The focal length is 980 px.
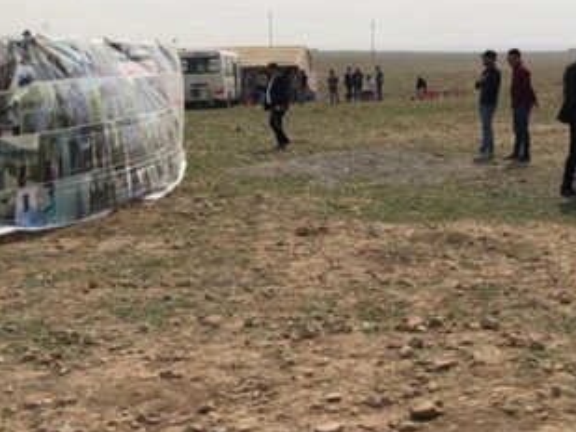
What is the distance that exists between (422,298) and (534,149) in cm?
1102

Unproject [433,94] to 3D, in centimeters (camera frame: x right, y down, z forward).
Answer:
(675, -566, 4498)

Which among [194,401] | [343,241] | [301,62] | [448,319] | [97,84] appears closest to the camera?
[194,401]

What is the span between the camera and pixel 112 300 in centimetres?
754

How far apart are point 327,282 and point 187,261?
1.63m

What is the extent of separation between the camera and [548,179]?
13.5 metres

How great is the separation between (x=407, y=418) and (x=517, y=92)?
11827 millimetres

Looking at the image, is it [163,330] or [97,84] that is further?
[97,84]

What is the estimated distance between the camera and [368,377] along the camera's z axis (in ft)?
18.0

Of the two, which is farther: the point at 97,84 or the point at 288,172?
the point at 288,172

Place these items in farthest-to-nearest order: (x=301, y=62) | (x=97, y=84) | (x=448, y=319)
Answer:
1. (x=301, y=62)
2. (x=97, y=84)
3. (x=448, y=319)

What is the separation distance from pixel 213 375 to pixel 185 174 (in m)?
10.4

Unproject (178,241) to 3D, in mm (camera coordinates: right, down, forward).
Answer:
(-1085, 243, 9947)

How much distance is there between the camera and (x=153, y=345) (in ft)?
20.7

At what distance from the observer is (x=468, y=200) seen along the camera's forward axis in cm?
1192

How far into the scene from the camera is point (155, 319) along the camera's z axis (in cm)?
694

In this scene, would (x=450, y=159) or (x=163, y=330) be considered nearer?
(x=163, y=330)

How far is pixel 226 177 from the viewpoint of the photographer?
1510 centimetres

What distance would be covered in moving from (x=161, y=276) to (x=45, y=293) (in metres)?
0.95

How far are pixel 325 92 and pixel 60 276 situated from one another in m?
58.5

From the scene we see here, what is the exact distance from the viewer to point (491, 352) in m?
5.79

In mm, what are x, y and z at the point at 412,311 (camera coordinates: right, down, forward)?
(868, 662, 6812)

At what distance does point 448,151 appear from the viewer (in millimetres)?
17566
